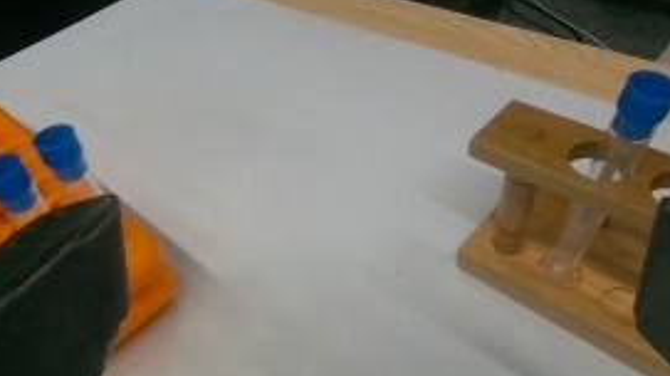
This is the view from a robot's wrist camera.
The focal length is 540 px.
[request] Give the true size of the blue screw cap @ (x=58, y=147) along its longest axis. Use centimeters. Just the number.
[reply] 2.3
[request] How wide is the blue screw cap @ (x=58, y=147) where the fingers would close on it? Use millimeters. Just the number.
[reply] 14
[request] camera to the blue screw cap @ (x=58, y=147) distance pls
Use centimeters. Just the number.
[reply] 20.3
